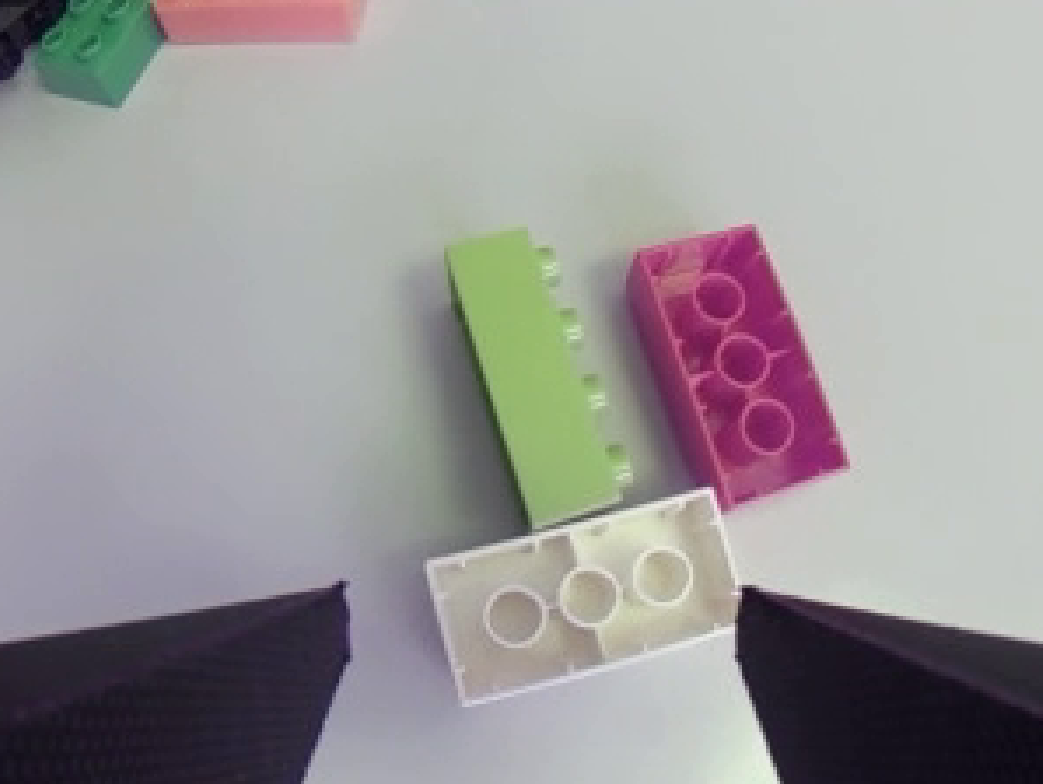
<question>If the long green brick at (x=537, y=369) were turned to face away from the long red brick at (x=736, y=365), which way would it face in the image, right or left?</question>
<answer>left</answer>
<question>If you listed the objects in the order a Hebrew reader scans a line, which comes last, the long green brick at (x=537, y=369) or the long red brick at (x=736, y=365)?</question>
<answer>the long green brick</answer>
